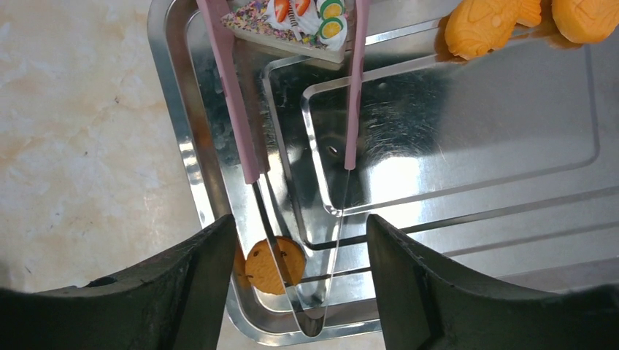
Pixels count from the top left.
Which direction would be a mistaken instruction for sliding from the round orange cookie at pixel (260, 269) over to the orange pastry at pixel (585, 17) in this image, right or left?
Left.

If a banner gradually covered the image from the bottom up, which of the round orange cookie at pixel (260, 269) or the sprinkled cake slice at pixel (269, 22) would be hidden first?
The round orange cookie.

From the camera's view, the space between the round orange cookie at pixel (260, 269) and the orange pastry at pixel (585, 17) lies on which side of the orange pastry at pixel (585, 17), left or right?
Left.

